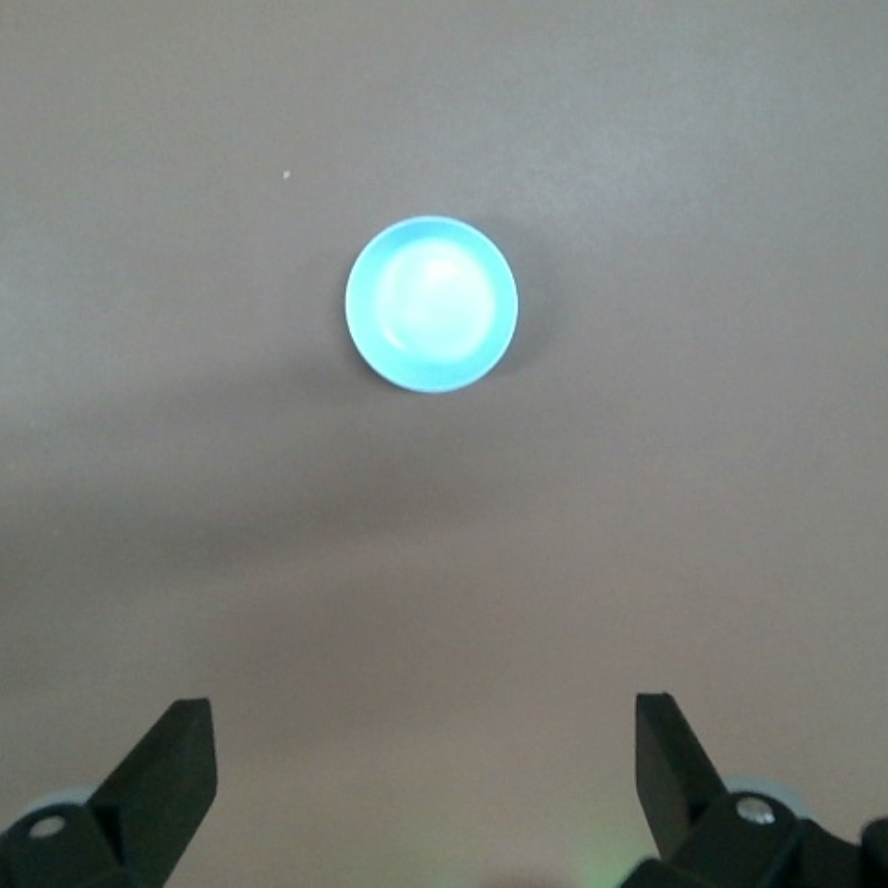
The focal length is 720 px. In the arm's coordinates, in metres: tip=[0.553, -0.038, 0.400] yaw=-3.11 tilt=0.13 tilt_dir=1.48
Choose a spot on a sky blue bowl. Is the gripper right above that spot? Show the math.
Sky blue bowl: at (433, 291)
Spot straight below the gripper: (461, 397)
Gap right in the image ≈ -0.019 m
Gap up in the image ≈ 0.082 m
Image right, in the arm's axes = (cos(yaw), sin(yaw)) = (cos(-3.11), sin(-3.11)) = (-1.000, -0.032)
Image up, in the arm's axes = (-sin(yaw), cos(yaw)) = (0.032, -1.000)
Move = gap right · image right + gap up · image up = -0.019 · (-1.000, -0.032) + 0.082 · (0.032, -1.000) = (0.022, -0.081) m
New position = tip + move = (0.553, -0.038) + (0.022, -0.081) = (0.575, -0.119) m
Length of the move = √(0.022² + (-0.081)²) = 0.084 m
Lined up (within 0.02 m)? 0.084 ≥ 0.02, so no
